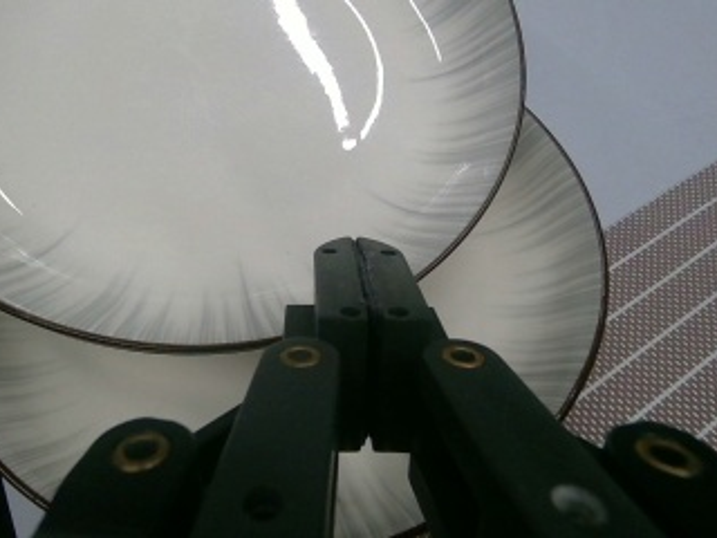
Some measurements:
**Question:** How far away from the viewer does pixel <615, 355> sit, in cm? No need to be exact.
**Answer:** 16 cm

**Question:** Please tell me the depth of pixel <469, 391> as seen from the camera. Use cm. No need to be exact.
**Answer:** 7 cm

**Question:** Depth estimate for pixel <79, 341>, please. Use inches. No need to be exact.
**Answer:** 5 in

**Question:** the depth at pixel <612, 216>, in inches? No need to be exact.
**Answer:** 7 in

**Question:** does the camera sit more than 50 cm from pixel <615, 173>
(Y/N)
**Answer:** N

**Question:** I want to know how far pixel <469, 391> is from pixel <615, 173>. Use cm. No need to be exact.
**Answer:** 17 cm

